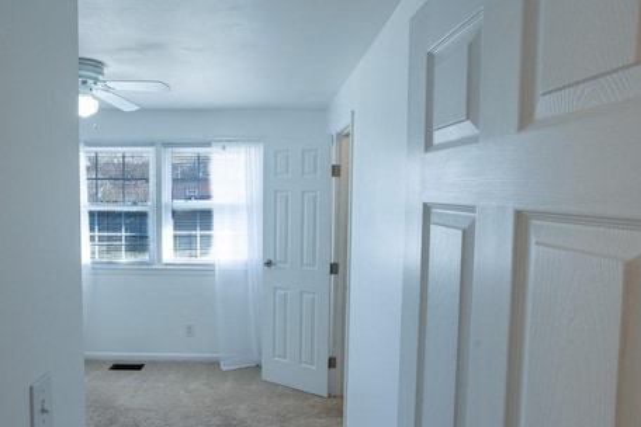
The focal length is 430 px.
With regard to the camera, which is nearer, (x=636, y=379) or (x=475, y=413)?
(x=636, y=379)

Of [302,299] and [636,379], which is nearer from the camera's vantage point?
[636,379]

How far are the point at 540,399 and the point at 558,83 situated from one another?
411 mm

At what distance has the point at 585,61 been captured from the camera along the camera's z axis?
53 centimetres

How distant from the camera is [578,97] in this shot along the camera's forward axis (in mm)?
539

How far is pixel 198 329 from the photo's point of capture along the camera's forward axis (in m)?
3.98

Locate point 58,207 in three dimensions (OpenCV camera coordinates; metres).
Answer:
(-0.59, -0.01, 0.90)

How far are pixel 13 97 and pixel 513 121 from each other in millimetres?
848

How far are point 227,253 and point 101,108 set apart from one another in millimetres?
1760

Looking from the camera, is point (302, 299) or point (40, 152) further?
point (302, 299)

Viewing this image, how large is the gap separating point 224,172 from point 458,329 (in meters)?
3.37

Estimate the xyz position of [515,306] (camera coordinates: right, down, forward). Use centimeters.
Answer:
(28, 13, 64)

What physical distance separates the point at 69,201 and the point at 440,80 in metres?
0.87

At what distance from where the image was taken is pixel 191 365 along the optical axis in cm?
390

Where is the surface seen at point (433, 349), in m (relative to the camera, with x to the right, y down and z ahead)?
(0.23, 0.28, 0.89)

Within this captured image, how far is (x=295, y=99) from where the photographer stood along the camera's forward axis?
3.44m

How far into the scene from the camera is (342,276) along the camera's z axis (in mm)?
3488

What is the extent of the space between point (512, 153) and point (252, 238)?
3406mm

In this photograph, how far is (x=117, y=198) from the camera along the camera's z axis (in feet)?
12.9

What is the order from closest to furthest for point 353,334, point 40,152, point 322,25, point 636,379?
point 636,379 → point 40,152 → point 322,25 → point 353,334

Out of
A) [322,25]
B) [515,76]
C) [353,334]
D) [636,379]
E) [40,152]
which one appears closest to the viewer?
[636,379]

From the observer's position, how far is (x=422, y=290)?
3.08 feet

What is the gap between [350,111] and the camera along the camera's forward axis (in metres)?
2.69
